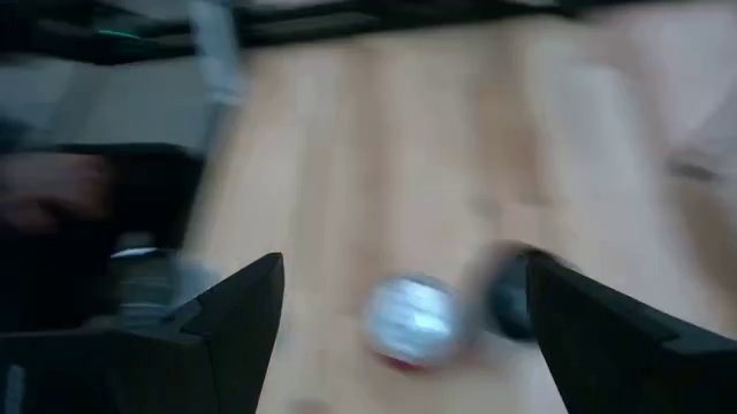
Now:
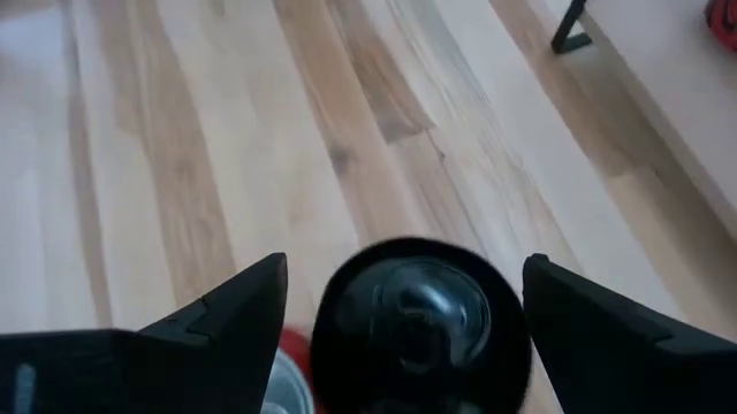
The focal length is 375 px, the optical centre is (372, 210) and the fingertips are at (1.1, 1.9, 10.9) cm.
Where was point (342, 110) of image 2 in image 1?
[495, 174]
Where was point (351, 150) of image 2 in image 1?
[493, 202]
